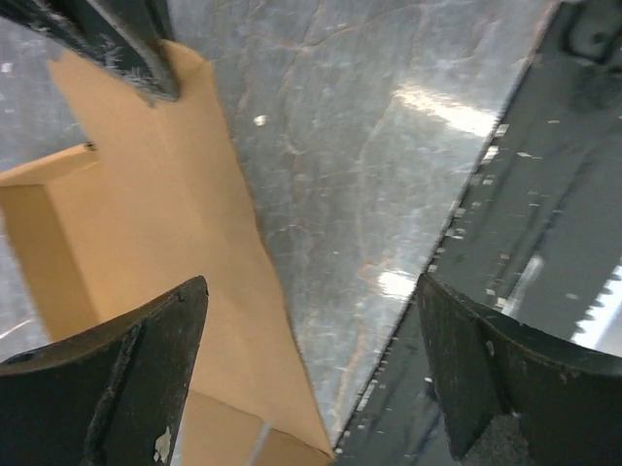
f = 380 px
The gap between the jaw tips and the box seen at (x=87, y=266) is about 25 centimetres.
